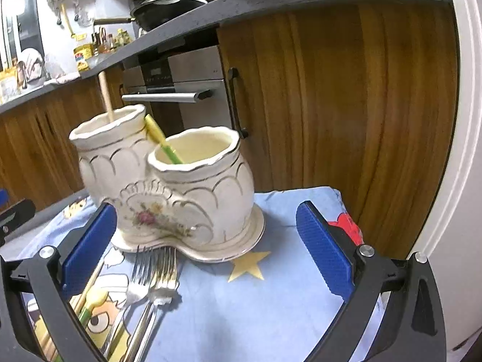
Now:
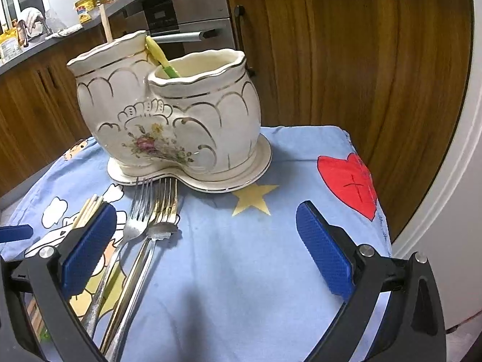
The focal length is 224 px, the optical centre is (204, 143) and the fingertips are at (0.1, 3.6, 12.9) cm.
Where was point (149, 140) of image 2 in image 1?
[150, 215]
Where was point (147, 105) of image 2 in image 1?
[148, 184]
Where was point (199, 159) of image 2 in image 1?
[197, 235]
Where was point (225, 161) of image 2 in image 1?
[221, 235]
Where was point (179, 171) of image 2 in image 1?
[178, 241]
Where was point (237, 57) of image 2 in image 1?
[231, 140]
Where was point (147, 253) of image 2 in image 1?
[150, 315]
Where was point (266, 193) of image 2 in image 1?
[260, 260]
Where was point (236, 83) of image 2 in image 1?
[231, 167]
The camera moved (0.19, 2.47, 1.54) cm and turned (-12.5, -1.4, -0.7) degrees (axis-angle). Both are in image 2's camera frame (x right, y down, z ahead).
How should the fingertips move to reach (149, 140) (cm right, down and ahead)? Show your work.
In image 1: (150, 215)
Lens distortion: too large to triangulate
Depth by eye: about 19.0 cm
Right of the camera = (x - centre x) * depth / focal length = (149 - 204) * 19.0 / 224 = -4.7 cm
Down from the camera = (y - centre y) * depth / focal length = (140 - 143) * 19.0 / 224 = -0.3 cm
From the fingertips = (right, down, depth) - fingertips = (-4.7, -0.3, 19.0) - (0.1, 3.6, 12.9) = (-4.8, -3.9, 6.1) cm
Would the fingertips close on that exact spot? no
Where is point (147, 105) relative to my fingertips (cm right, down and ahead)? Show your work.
In image 1: (148, 184)
Lens distortion: too large to triangulate
Depth by eye: about 17.7 cm
Right of the camera = (x - centre x) * depth / focal length = (147 - 204) * 17.7 / 224 = -4.5 cm
Down from the camera = (y - centre y) * depth / focal length = (105 - 143) * 17.7 / 224 = -3.0 cm
From the fingertips = (right, down, depth) - fingertips = (-4.5, -3.0, 17.7) - (0.1, 3.6, 12.9) = (-4.6, -6.6, 4.8) cm
Would the fingertips close on that exact spot? no
